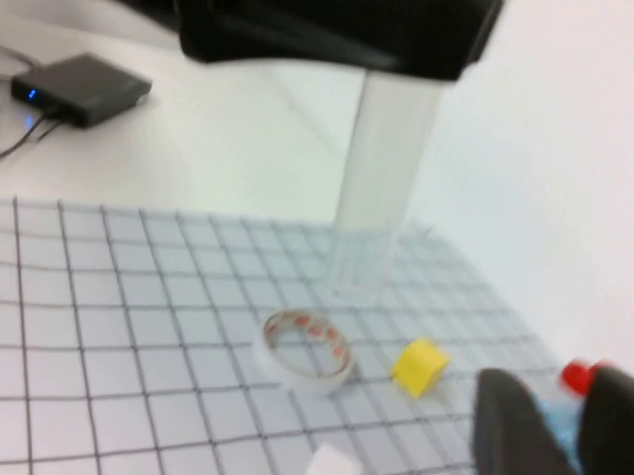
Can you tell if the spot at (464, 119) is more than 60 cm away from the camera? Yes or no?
yes
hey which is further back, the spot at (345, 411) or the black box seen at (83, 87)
Farther: the black box seen at (83, 87)
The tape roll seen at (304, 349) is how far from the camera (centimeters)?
It's 54.7 cm away.
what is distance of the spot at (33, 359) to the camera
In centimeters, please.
Looks like 43.1 cm.
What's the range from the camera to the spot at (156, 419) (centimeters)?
It's 42.9 cm away.
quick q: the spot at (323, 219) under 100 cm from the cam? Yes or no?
yes
